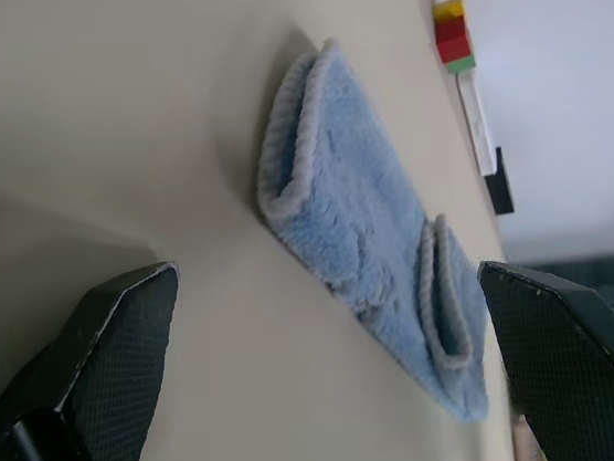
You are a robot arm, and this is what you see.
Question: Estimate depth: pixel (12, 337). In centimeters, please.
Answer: Close to 6.6 cm.

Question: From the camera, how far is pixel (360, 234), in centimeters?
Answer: 17.5 cm.

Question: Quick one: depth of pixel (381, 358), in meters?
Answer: 0.208 m or so.

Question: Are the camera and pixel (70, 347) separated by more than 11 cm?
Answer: Nope

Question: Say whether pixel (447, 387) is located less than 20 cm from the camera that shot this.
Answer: Nope

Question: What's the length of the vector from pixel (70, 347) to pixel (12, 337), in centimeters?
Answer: Just about 1.4 cm.

